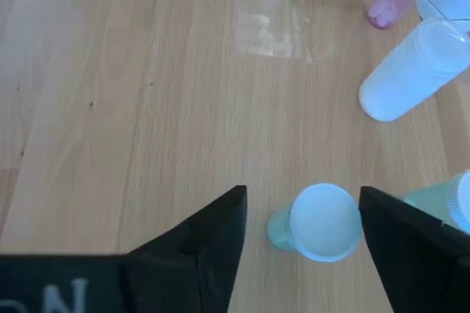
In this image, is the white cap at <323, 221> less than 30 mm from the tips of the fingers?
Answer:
Yes
